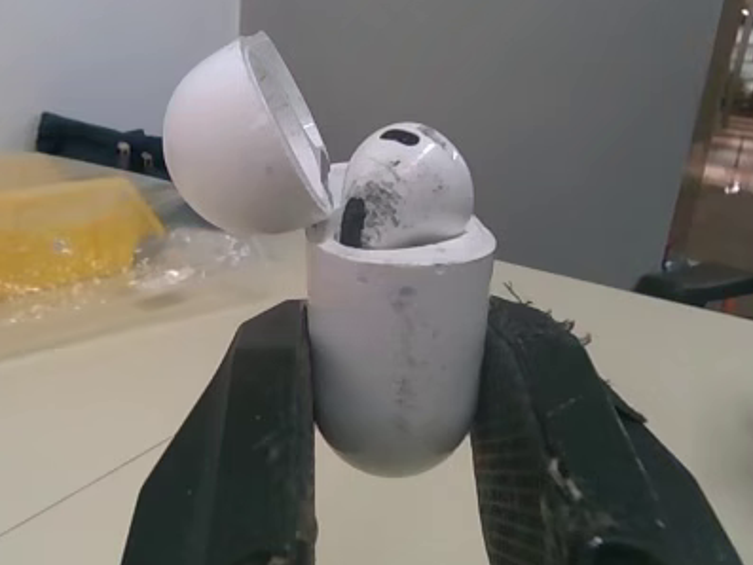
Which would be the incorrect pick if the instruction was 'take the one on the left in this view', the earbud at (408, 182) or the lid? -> the earbud
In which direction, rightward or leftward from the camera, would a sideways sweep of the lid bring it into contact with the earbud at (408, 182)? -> rightward
